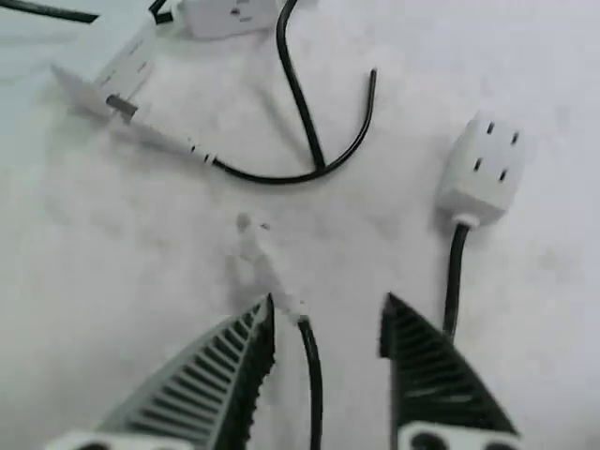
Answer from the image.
[request] From this vantage point, how far off is the outlet block at pixel (x=482, y=170) (centimeters)? Leave out the unit.
[reply] 18.9
[request] Estimate the camera's range to the surface at (x=546, y=309). Give it in centimeters. Leave out the unit.
[reply] 18.5
[request] Where along the depth axis is the surface at (x=359, y=86), counting from the camera (centimeters)? Leave out the unit.
[reply] 23.0
[request] Give me the range from the camera to the surface at (x=191, y=257). Give it in centimeters. Leave out the unit.
[reply] 18.8
[request] Looking at this photo, what's the depth of the surface at (x=543, y=244) (centimeters)? Leave out the unit.
[reply] 19.8
